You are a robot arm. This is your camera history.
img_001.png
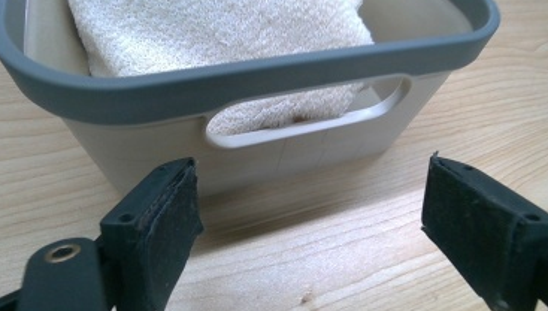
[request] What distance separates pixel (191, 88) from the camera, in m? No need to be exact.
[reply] 0.10 m
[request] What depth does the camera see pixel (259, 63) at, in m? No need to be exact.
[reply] 0.10 m
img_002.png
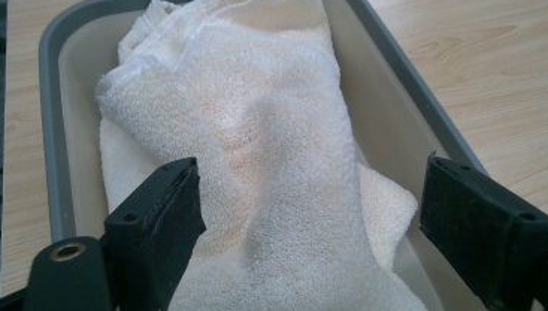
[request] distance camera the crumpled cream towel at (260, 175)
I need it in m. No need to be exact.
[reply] 0.16 m
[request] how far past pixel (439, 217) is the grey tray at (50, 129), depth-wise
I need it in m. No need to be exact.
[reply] 0.06 m
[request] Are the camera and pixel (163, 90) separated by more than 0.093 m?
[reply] yes
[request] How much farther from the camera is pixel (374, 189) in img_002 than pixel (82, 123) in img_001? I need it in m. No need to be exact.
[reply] 0.08 m
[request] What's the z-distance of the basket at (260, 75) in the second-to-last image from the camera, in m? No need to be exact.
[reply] 0.10 m
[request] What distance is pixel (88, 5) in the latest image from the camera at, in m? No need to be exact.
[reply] 0.20 m
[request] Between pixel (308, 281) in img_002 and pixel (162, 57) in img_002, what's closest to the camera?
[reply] pixel (308, 281) in img_002
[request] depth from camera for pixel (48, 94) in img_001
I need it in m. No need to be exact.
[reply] 0.09 m
